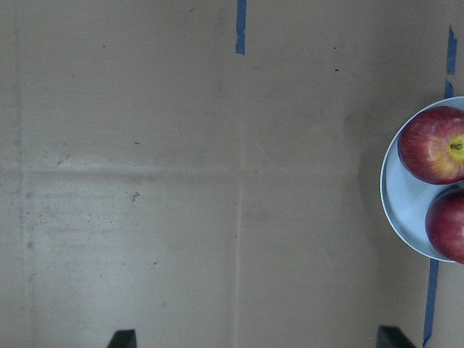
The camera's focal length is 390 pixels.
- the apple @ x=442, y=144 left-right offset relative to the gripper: 8 in right
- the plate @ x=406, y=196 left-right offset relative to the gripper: 8 in right
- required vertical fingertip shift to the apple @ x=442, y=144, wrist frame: 3 in up
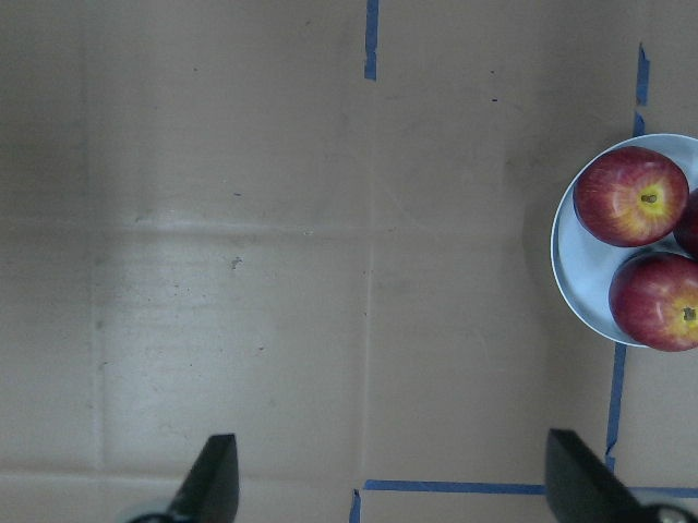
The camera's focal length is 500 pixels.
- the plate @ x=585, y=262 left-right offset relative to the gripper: 8 in right
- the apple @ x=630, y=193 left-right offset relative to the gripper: 8 in right
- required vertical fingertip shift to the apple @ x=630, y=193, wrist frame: 4 in up
